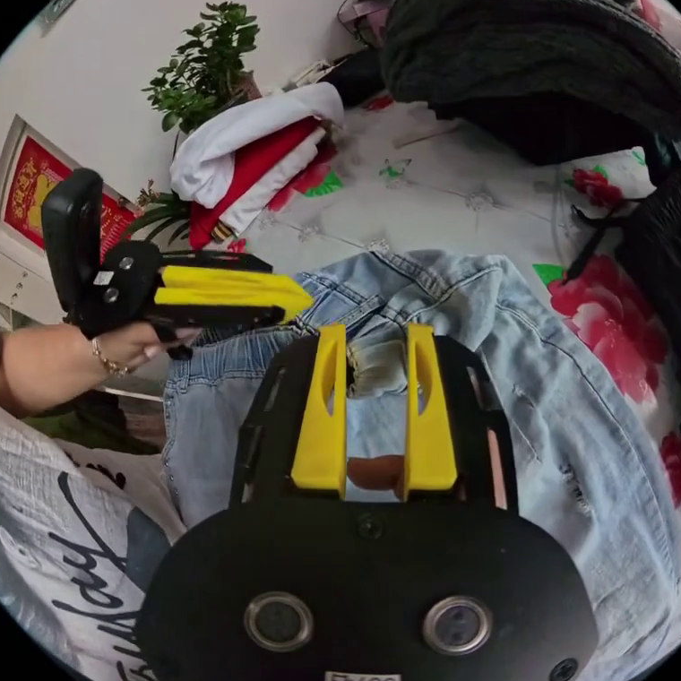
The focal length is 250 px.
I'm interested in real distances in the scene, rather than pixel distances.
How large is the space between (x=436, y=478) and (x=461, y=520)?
0.015 m

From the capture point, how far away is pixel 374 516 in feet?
0.157

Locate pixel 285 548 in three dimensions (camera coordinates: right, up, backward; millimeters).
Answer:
(-12, -44, -43)

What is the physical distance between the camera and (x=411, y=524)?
0.045 meters

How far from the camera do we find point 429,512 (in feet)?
0.153

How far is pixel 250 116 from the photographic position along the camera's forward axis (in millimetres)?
440

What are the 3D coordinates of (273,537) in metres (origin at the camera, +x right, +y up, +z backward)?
(-0.015, -0.043, -0.045)

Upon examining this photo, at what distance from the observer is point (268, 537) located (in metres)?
0.045

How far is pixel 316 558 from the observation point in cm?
4.1

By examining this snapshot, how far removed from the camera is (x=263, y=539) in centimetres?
4.4

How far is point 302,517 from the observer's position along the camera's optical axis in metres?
0.049

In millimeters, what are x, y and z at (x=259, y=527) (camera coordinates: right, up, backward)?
(-19, -42, -47)

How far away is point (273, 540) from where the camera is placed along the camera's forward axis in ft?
0.145
